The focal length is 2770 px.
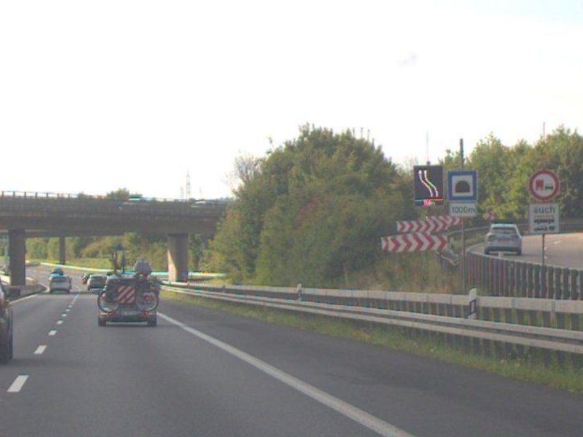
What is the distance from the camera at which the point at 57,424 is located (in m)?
27.7

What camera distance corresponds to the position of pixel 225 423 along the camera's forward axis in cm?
2783

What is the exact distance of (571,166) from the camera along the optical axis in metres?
65.2

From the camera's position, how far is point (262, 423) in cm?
2788

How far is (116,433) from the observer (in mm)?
26027
